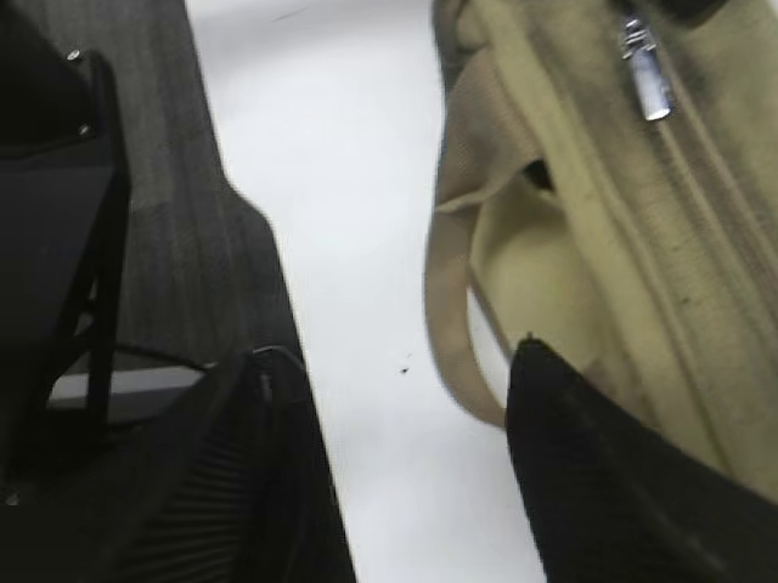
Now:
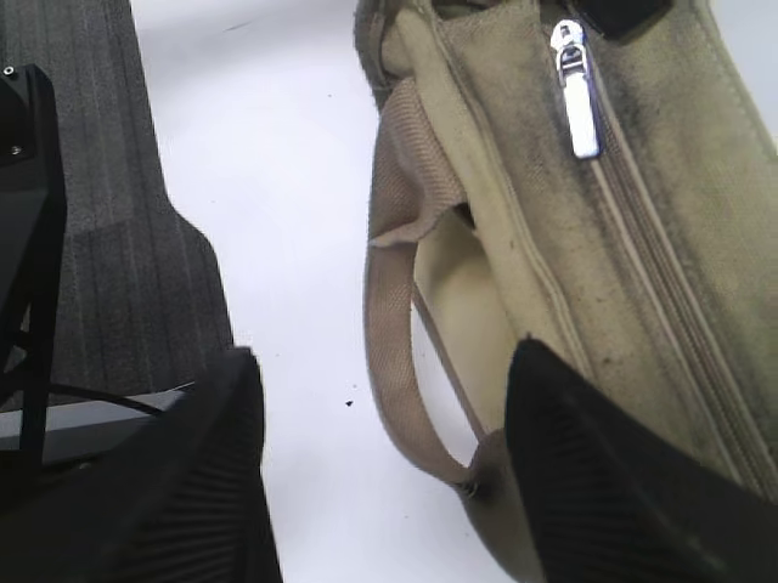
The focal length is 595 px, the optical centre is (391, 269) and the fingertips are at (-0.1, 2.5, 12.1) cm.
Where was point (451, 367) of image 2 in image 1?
[502, 334]
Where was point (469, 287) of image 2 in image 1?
[529, 250]
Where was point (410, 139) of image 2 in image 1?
[485, 104]
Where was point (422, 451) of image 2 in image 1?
[480, 411]
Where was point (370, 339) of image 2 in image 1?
[428, 305]
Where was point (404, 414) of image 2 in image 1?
[461, 376]
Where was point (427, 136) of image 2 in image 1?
[502, 101]
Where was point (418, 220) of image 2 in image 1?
[486, 185]
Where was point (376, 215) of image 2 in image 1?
[443, 182]
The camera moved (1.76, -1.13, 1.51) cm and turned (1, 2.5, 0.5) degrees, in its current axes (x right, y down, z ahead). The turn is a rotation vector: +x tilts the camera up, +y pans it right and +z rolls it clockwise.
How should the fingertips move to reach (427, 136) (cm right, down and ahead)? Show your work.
Same point in image 1: (502, 101)
Lens distortion: small
With the camera's turn undone = (502, 101) rotated by (-1, -2.5, -0.5) degrees = (473, 112)
Parallax in x = 473 - 427 = 46 px
Pixels from centre = 473 - 391 = 82 px
Depth = (focal length * move right - pixels from centre * move ahead) / parallax = (595 * 1.76 - 82 * 1.51) / 46 = (1047.2 - 123.82) / 46 = 923.38 / 46 = 20.1 cm
Right of the camera = (x - centre x) * depth / focal length = (427 - 391) * 20.1 / 595 = 1.2 cm
Down from the camera = (y - centre y) * depth / focal length = (136 - 269) * 20.1 / 595 = -4.5 cm
From the fingertips = (right, down, depth) - fingertips = (1.2, -4.5, 20.1) - (-0.1, 2.5, 12.1) = (1.3, -7.0, 8.0) cm
Between the fingers? no
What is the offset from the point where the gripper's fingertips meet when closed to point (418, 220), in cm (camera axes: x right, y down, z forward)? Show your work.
Same point in image 1: (486, 185)
Lens distortion: small
With the camera's turn undone = (486, 185) rotated by (-1, -2.5, -0.5) degrees = (459, 195)
Parallax in x = 459 - 418 = 41 px
Pixels from centre = 459 - 391 = 68 px
Depth = (focal length * move right - pixels from centre * move ahead) / parallax = (595 * 1.76 - 68 * 1.51) / 41 = (1047.2 - 102.68) / 41 = 944.52 / 41 = 23.0 cm
Right of the camera = (x - centre x) * depth / focal length = (418 - 391) * 23.0 / 595 = 1.0 cm
Down from the camera = (y - centre y) * depth / focal length = (220 - 269) * 23.0 / 595 = -1.9 cm
From the fingertips = (right, down, depth) - fingertips = (1.0, -1.9, 23.0) - (-0.1, 2.5, 12.1) = (1.1, -4.4, 10.9) cm
Between the fingers? no
